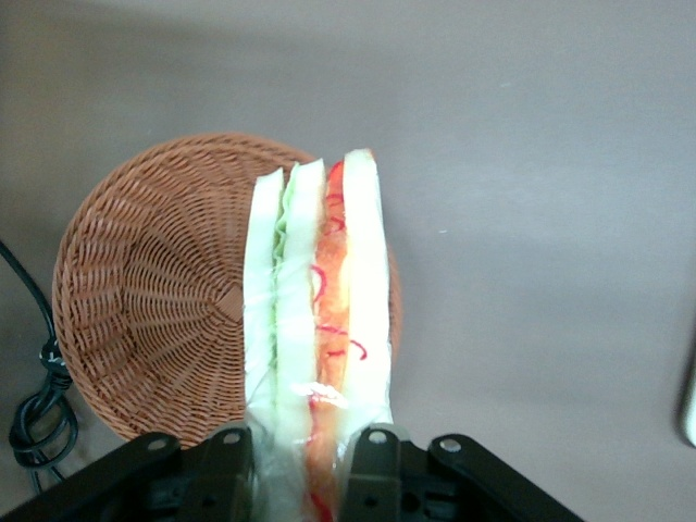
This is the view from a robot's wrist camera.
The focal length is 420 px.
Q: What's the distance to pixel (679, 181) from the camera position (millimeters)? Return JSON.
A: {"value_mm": 386}
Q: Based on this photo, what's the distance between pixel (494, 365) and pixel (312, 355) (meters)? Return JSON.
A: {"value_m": 0.333}
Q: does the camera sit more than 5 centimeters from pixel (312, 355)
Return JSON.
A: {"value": true}
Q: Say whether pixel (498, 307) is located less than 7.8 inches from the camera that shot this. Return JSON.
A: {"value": false}
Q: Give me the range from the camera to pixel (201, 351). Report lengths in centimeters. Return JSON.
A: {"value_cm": 39.6}
